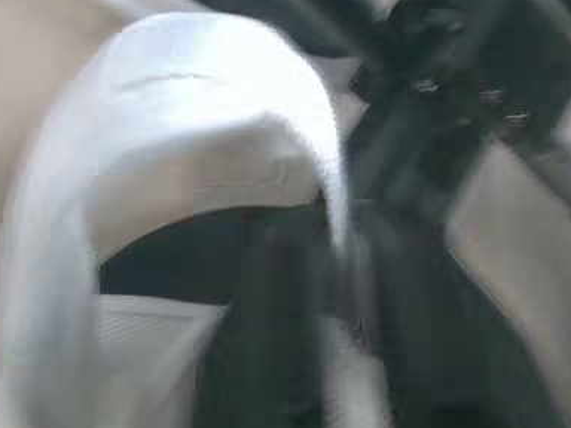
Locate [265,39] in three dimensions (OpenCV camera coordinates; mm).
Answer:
(-3, -26, 88)

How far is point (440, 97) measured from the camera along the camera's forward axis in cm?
14.6

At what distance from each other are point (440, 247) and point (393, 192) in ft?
0.22

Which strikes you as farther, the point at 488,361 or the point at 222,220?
the point at 222,220

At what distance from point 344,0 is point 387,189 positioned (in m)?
0.06

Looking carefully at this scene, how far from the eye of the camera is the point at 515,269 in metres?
0.24

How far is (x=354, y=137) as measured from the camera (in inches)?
6.19

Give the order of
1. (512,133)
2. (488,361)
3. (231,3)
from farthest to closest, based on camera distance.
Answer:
(231,3), (512,133), (488,361)

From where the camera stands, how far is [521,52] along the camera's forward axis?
138 mm

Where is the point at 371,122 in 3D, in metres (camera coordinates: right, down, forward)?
(0.023, -0.024, 0.155)

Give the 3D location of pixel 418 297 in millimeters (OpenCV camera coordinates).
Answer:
(16, 10, 70)

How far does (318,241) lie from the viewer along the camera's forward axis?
0.256ft

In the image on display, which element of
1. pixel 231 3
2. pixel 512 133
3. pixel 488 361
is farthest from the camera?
pixel 231 3

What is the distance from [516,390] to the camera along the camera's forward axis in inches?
2.44

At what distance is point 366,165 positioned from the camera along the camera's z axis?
0.483 feet

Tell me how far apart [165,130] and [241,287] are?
2.3cm

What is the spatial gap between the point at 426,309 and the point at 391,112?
0.09 metres

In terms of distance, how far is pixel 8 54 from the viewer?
20.4 cm

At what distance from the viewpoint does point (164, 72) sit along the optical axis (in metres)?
0.08

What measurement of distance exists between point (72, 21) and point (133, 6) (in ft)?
0.08

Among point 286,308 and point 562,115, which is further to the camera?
point 562,115

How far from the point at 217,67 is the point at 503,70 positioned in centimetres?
8.4

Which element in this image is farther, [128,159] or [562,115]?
[562,115]
